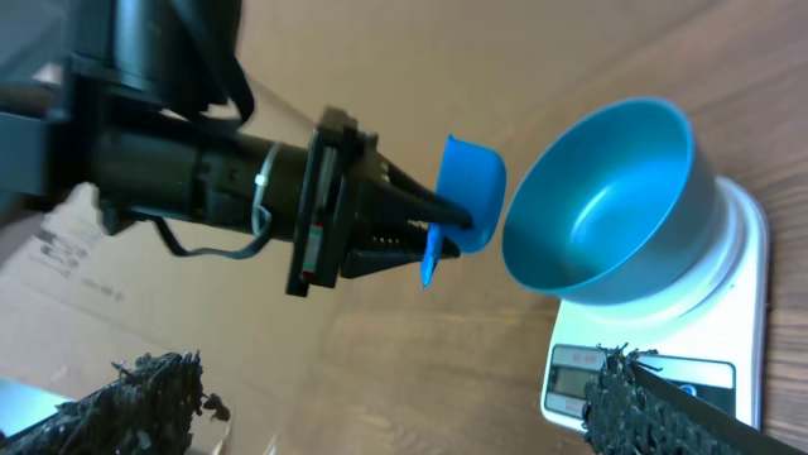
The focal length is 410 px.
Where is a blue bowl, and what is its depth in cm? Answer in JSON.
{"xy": [610, 221], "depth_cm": 35.1}
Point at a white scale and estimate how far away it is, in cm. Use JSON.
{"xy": [700, 321], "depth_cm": 26.4}
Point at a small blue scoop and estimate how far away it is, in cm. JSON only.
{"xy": [472, 177], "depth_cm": 27.2}
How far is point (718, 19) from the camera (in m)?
0.42
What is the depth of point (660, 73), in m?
0.45
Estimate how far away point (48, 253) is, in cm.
74.7
